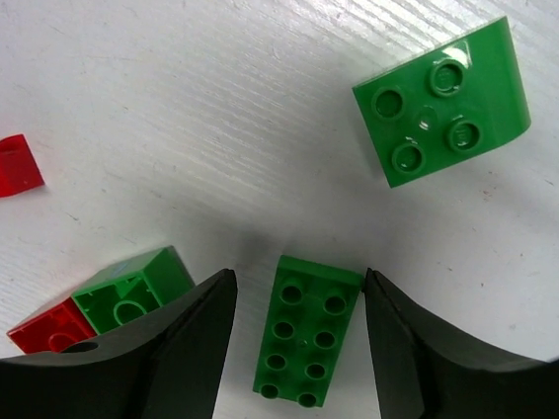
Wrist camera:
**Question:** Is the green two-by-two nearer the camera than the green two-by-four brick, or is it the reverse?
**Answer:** The green two-by-two, by the look of it.

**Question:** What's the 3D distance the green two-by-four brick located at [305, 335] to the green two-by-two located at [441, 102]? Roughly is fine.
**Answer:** Around 4 in.

